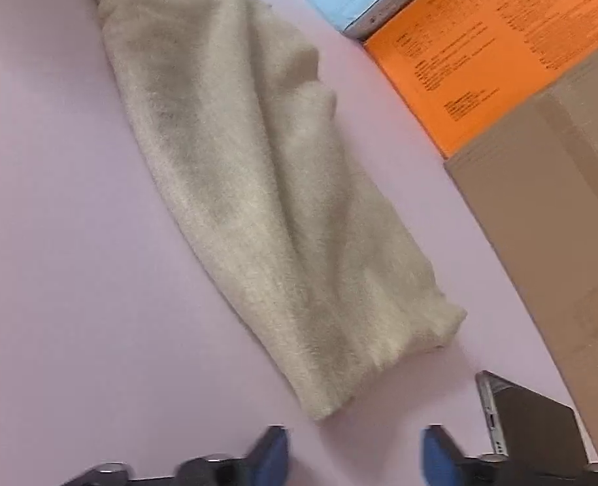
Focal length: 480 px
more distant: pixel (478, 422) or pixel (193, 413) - pixel (478, 422)
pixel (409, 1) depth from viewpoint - 21.5 inches
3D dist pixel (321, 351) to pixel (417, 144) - 14.0 inches
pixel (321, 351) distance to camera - 7.5 inches
